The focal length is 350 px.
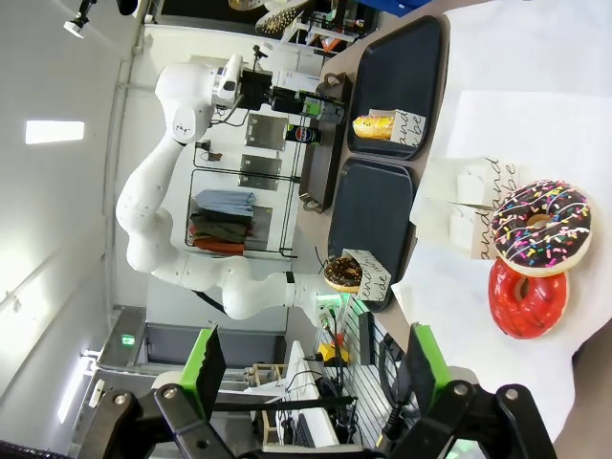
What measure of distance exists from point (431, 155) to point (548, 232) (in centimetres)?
24.5

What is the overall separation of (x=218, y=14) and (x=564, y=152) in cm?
434.8

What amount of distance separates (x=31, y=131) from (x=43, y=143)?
21.6cm

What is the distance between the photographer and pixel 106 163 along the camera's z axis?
3.499 meters

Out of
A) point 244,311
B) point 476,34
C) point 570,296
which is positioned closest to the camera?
point 570,296

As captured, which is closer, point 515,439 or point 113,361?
point 515,439

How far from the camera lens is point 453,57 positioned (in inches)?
15.97

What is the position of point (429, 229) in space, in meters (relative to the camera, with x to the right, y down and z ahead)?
(0.163, -0.008, 0.438)

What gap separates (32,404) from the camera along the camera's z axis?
197.6cm

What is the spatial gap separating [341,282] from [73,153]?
10.730ft

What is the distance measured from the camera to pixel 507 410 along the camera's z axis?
74 millimetres

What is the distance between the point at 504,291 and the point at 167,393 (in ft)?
0.971

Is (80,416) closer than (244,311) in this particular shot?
No

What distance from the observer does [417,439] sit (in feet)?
0.222

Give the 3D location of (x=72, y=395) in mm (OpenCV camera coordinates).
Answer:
(-2328, 1579, 2616)

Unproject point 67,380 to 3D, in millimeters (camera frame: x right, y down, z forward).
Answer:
(-2372, 1426, 2639)

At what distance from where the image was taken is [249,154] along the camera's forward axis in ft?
13.012

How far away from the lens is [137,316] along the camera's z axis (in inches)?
163.36

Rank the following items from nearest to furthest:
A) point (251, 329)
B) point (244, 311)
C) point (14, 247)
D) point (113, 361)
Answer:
point (244, 311)
point (14, 247)
point (113, 361)
point (251, 329)

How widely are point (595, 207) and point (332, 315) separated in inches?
37.18

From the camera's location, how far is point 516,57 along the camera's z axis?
0.993ft

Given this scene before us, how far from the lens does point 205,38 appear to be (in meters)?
3.545
